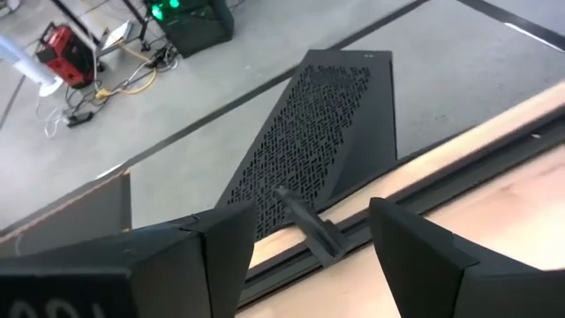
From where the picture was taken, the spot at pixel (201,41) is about 222.4 cm away.
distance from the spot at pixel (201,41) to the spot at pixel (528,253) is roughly 241.5 cm
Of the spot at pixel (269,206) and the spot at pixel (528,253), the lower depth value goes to the spot at pixel (528,253).
